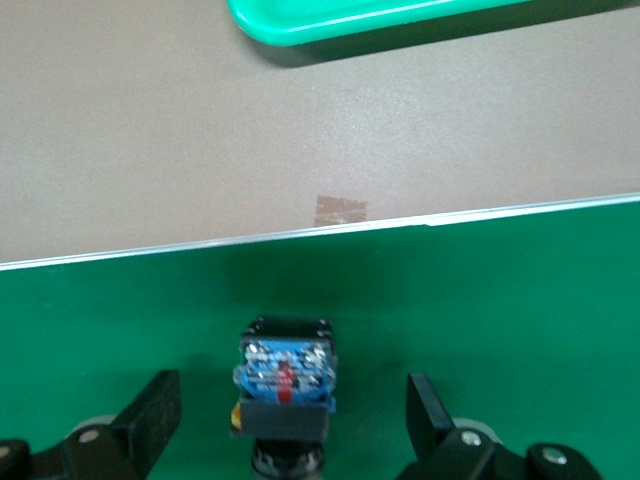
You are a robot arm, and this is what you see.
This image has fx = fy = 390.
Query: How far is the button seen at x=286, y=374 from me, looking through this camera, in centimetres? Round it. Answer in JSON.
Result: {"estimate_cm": 14}
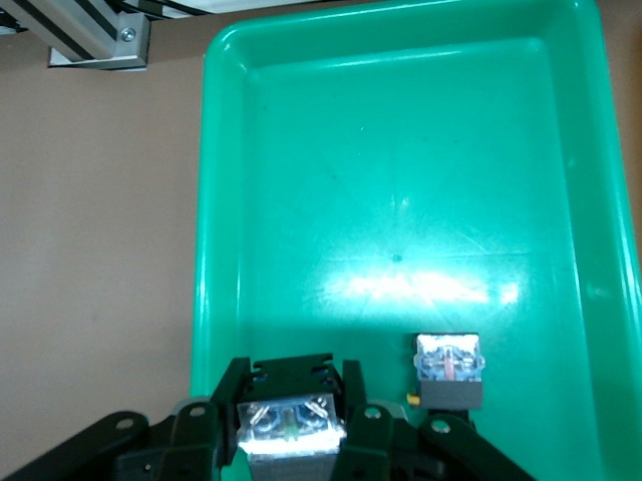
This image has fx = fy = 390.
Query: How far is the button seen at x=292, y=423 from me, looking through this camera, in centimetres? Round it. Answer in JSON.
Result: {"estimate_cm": 12}
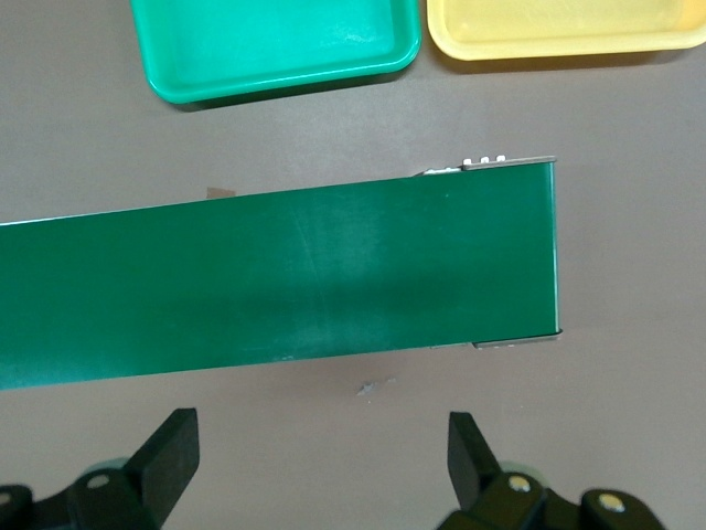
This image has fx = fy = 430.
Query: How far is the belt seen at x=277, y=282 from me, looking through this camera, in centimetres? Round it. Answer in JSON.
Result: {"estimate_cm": 37}
